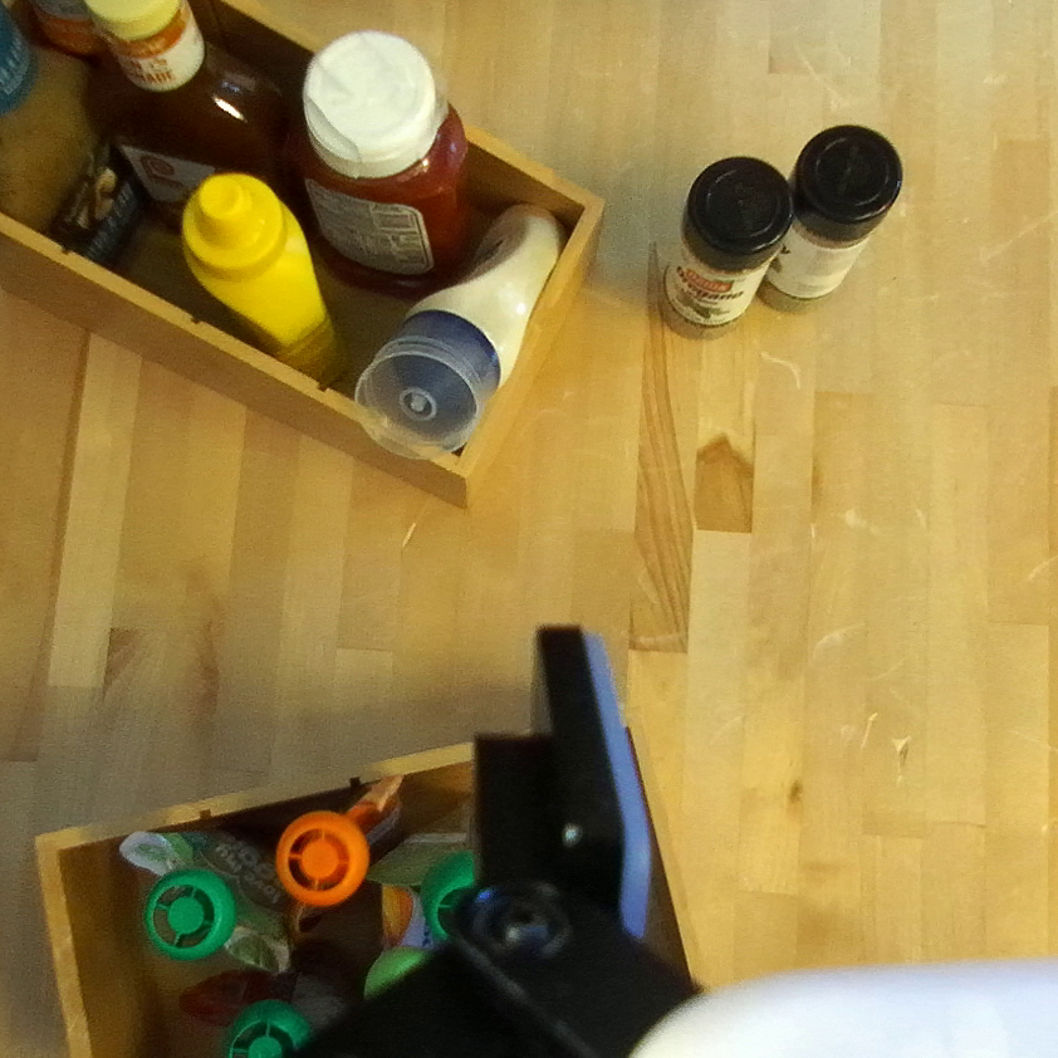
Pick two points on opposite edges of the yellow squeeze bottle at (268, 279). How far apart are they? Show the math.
True span ≈ 4.0 cm
Edges: (231, 309), (308, 249)
Span in pixels = √((308 − 231)² + (309 − 249)²) = 98 px
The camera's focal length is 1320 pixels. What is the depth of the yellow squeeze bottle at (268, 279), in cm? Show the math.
Depth = focal length × true span / span in pixels = 1320 × 4.0 / 98 = 53.9 cm
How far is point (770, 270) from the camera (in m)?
0.62
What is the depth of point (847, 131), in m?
0.56
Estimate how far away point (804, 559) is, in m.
0.64
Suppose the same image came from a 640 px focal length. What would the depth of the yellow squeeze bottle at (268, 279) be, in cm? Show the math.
Depth = focal length × true span / span in pixels = 640 × 4.0 / 98 = 26.1 cm
